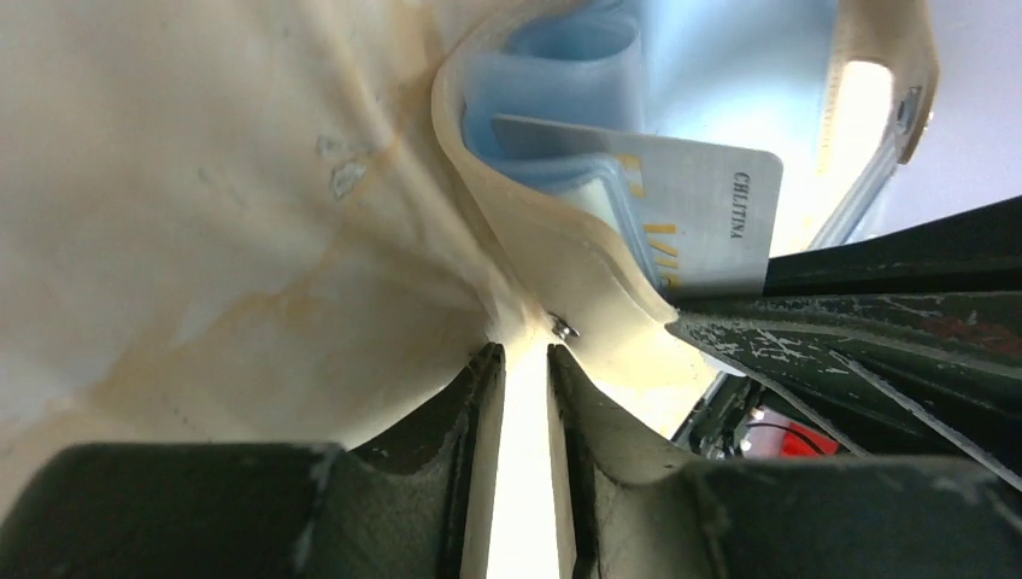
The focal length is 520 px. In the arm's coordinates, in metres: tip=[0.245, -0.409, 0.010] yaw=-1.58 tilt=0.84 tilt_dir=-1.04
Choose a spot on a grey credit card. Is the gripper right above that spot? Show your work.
Grey credit card: at (700, 193)
Going straight down, the gripper lands at: (505, 348)
Gap right in the picture ≈ -0.002 m
Gap up in the picture ≈ 0.059 m
Picture right, in the arm's axes = (cos(yaw), sin(yaw)) = (cos(-1.58), sin(-1.58)) = (-0.009, -1.000)
Picture up, in the arm's axes = (-sin(yaw), cos(yaw)) = (1.000, -0.009)
Move = gap right × picture right + gap up × picture up = -0.002 × (-0.009, -1.000) + 0.059 × (1.000, -0.009) = (0.059, 0.001) m
Goal = tip + move = (0.245, -0.409) + (0.059, 0.001) = (0.304, -0.408) m
Length of the move = √(0.059² + 0.001²) = 0.059 m
Lined up (within 0.02 m)? 0.059 ≥ 0.02, so no
